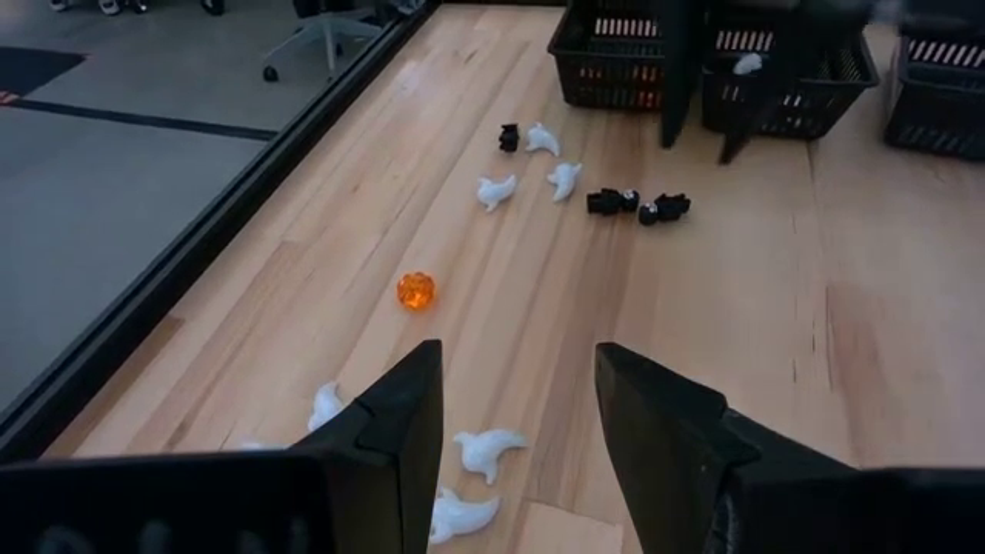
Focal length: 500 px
If this photo were flipped vertically, would the orange ball appear on the left or right side of the gripper? -> left
Using the usual image convention with the origin at the top-left corner, which has a greater row index: the orange ball or the white ghost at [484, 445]? -> the white ghost
